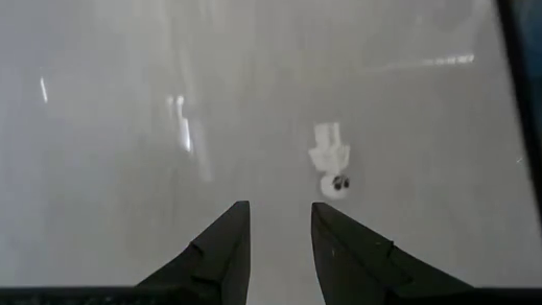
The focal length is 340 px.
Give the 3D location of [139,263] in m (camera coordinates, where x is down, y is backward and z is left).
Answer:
(0.046, -0.134, 0.054)

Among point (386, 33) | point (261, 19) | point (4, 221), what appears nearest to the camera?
point (4, 221)

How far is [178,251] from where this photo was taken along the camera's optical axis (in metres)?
0.140

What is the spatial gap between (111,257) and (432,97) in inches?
7.02

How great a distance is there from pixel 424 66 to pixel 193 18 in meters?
0.125

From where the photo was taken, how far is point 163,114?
14.1 cm

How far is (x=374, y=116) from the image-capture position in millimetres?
176

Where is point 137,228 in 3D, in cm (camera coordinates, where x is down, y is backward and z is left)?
(3.1, -13.5, 5.5)

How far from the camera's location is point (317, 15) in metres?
0.168

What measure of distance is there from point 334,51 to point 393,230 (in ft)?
0.313

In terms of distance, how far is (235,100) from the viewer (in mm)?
151

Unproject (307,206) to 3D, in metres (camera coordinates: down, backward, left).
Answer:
(0.025, -0.161, -0.017)

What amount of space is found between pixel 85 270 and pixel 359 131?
5.43 inches

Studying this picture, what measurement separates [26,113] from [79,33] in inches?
1.47

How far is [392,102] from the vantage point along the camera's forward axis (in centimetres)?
18.0

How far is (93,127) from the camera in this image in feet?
0.430

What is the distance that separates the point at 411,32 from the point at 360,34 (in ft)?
0.107

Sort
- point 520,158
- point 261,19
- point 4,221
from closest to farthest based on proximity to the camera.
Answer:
1. point 4,221
2. point 261,19
3. point 520,158

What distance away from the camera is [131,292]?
3.4 cm

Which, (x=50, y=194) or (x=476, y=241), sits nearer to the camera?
(x=50, y=194)

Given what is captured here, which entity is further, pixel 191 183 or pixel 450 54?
pixel 450 54

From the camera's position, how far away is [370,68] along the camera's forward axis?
177 mm
